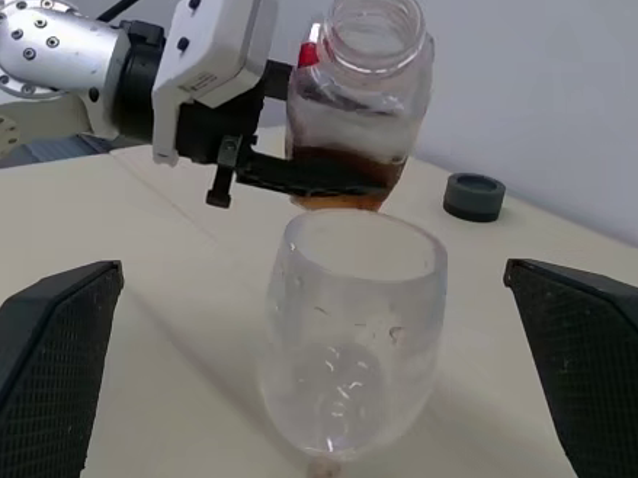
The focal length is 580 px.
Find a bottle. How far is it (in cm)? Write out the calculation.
Pixel: (359, 87)
Endpoints: (288, 90), (428, 103)
Size in the image = √((428 - 288)² + (103 - 90)²) = 141 px
Real size ≈ 5.9 cm
Distance = focal length · real size / size in the image = 580 · 5.9 / 141 = 24.3 cm
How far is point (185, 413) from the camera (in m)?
0.357
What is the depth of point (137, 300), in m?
0.458
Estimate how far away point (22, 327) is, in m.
0.071
